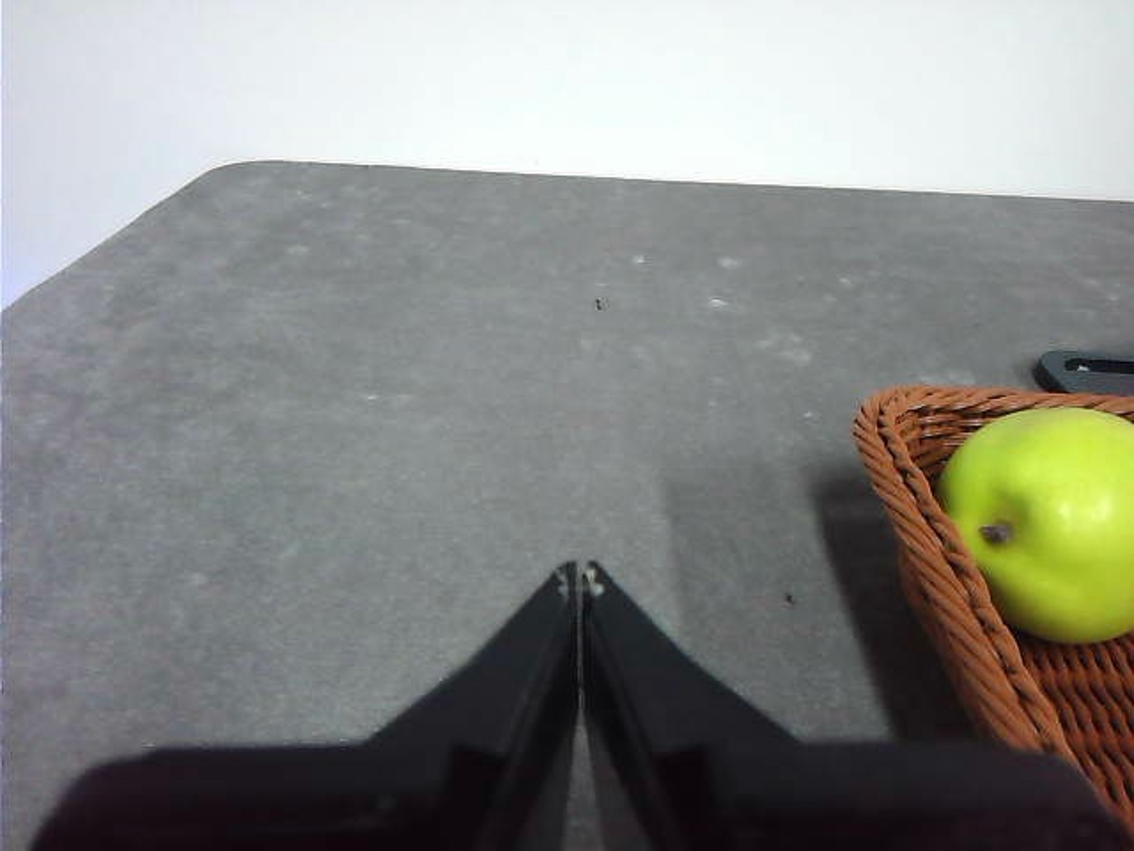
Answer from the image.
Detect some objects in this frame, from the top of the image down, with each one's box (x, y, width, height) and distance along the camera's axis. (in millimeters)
1. black plastic object: [1035, 351, 99, 44]; 447 mm
2. brown wicker basket: [854, 386, 280, 447]; 248 mm
3. green apple: [937, 408, 197, 234]; 233 mm

